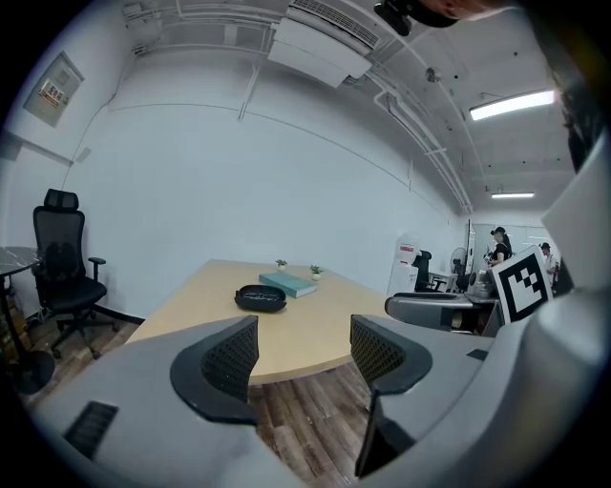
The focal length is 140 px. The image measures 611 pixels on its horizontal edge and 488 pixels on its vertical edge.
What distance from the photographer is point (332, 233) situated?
4.910ft

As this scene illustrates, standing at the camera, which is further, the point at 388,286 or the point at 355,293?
the point at 388,286

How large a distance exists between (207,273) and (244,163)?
0.95 m

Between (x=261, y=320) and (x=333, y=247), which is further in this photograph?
(x=333, y=247)

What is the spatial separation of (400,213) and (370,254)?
2.963 ft

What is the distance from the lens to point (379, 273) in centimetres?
187.2

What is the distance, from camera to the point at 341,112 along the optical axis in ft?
4.73

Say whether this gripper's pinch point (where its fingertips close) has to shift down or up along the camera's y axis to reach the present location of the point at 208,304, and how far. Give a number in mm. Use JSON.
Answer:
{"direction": "down", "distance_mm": 141}

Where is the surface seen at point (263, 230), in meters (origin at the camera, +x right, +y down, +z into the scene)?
(-0.372, -0.122, 1.210)

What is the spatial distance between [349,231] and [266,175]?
1.04 meters

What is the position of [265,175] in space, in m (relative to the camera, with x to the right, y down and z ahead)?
(-0.356, -0.607, 1.179)

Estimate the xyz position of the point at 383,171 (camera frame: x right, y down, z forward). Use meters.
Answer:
(1.096, -1.045, 1.778)

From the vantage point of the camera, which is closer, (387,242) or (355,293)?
(355,293)

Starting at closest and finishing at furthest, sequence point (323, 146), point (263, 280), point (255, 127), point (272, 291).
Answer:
point (272, 291)
point (263, 280)
point (255, 127)
point (323, 146)

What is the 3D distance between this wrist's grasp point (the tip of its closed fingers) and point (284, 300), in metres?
0.43

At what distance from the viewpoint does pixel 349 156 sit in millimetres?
1527

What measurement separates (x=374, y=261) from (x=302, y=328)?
1.71 metres

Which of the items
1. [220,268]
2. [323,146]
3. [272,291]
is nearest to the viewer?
[272,291]

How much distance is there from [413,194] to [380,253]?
54.91 inches

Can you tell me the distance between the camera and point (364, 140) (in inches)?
63.41

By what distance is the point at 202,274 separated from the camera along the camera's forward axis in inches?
24.76

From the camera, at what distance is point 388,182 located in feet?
6.01

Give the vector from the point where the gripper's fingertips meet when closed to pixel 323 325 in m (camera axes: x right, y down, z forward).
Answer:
(0.044, 0.195, 0.293)

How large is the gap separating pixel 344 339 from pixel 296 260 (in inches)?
40.95

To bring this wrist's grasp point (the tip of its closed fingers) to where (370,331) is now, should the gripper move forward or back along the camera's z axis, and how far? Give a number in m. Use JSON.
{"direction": "back", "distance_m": 0.039}

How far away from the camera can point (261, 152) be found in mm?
1139

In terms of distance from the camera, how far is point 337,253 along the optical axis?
1543 mm
